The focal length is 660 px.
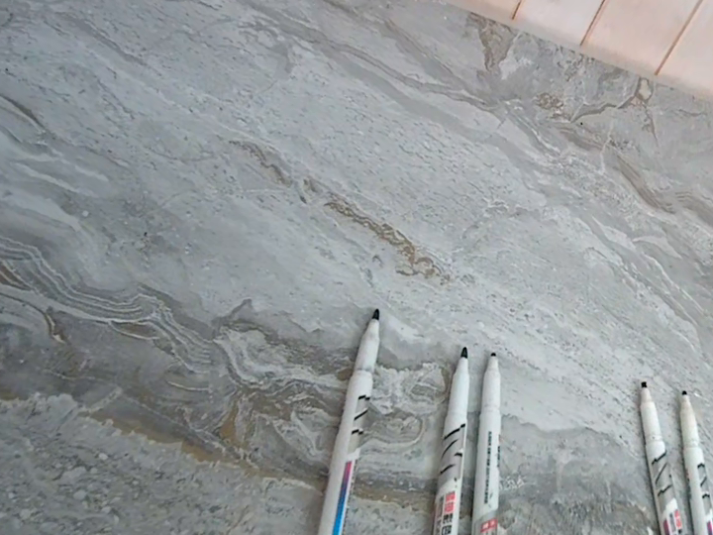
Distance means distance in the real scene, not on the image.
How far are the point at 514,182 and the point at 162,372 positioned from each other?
209mm

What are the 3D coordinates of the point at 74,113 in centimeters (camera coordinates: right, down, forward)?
(-11.8, -6.5, 35.1)

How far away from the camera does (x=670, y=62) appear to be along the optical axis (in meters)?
0.531

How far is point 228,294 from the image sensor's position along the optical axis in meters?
0.314

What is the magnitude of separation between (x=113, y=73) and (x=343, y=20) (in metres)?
0.136

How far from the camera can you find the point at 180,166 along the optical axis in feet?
1.142

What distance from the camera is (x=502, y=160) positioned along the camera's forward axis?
0.401 meters

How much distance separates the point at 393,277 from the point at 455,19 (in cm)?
21.9

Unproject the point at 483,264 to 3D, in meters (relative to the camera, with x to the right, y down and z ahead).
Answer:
(0.067, -0.001, 0.352)

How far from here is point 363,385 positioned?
0.291m

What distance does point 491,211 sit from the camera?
14.79 inches

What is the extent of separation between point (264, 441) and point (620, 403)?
168mm

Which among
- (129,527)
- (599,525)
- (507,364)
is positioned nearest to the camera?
(129,527)

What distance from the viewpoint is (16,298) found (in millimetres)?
298

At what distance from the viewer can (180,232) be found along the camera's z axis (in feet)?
1.075

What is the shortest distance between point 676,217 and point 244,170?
0.267 m

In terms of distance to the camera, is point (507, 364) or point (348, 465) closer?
point (348, 465)

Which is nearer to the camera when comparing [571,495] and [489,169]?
[571,495]

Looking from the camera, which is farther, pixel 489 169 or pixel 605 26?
pixel 605 26

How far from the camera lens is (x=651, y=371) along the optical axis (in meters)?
0.336

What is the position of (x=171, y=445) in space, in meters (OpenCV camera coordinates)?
(-0.062, 0.060, 0.276)

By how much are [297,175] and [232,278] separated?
0.218ft

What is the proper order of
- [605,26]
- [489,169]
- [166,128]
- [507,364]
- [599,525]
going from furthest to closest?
[605,26]
[489,169]
[166,128]
[507,364]
[599,525]
